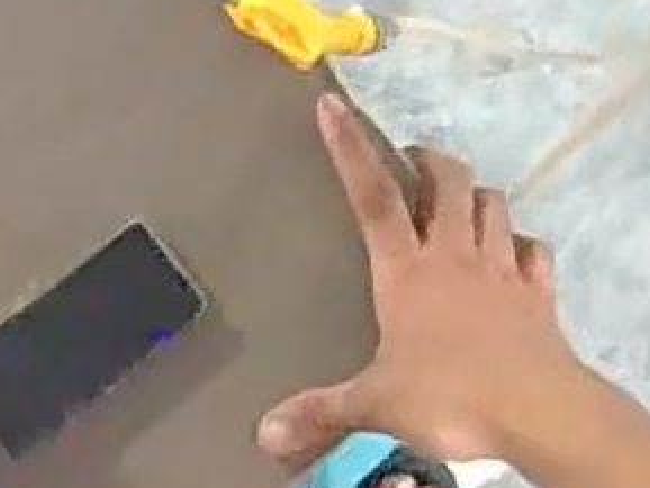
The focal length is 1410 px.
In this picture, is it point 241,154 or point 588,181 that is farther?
point 588,181

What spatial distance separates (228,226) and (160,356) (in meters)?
0.07

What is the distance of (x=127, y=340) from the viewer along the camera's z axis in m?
0.63

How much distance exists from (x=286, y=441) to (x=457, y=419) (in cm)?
8.3

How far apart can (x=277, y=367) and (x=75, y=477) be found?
10.4 centimetres

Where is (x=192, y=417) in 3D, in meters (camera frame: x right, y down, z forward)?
(-0.061, 0.079, 0.642)

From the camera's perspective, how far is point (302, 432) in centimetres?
62.0

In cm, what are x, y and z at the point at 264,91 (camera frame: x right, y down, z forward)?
(-2.7, -6.9, 63.0)

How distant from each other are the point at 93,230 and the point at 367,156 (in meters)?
0.13

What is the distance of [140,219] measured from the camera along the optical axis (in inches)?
24.33

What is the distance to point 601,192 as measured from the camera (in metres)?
1.55

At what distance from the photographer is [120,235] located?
61.8 centimetres

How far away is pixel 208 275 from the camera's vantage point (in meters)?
0.64

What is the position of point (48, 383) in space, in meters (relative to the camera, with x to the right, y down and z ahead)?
(-0.122, 0.061, 0.618)

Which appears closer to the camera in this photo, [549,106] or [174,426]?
[174,426]

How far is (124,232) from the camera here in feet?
2.03

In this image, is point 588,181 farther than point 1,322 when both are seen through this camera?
Yes

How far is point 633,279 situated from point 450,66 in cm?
32.4

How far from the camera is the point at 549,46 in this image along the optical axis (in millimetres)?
1511

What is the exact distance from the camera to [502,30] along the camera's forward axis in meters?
1.50
